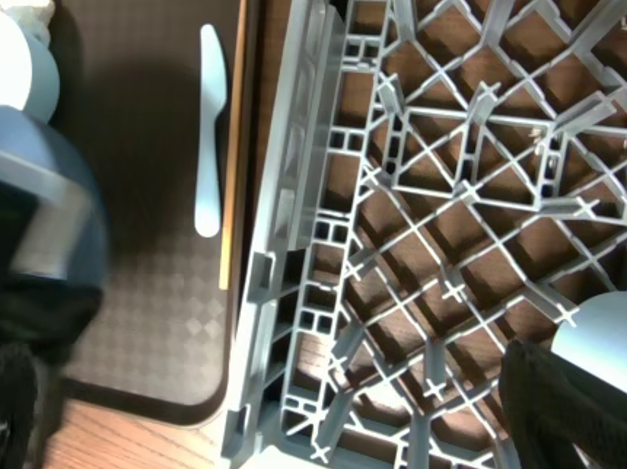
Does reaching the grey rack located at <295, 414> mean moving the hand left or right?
right
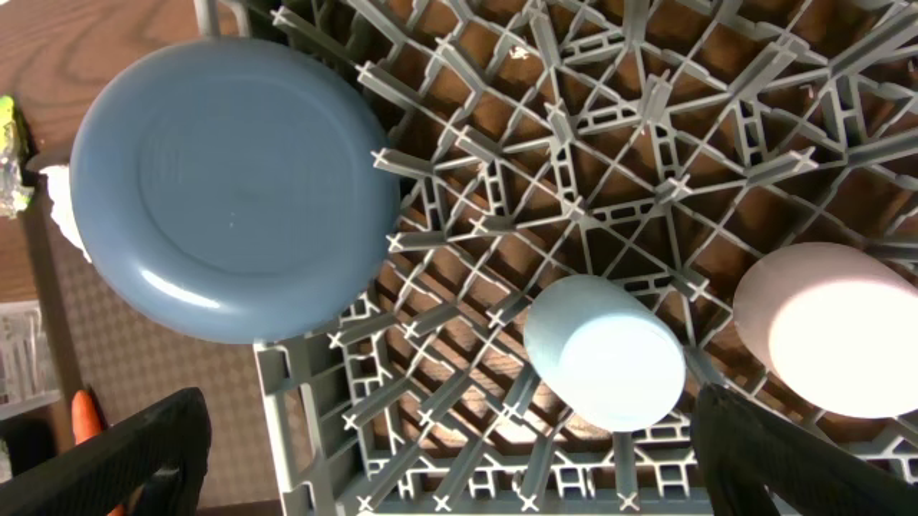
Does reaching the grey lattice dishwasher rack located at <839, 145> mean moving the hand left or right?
right
